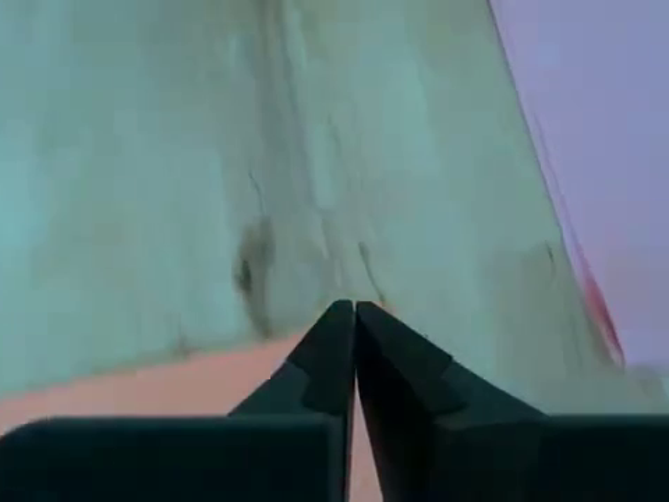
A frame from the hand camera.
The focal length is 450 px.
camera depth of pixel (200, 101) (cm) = 20.2
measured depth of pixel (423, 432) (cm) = 6.0
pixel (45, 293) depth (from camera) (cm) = 18.7
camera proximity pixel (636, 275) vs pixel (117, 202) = pixel (636, 275)
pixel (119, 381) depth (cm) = 17.0
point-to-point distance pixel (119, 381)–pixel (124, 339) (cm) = 1.6
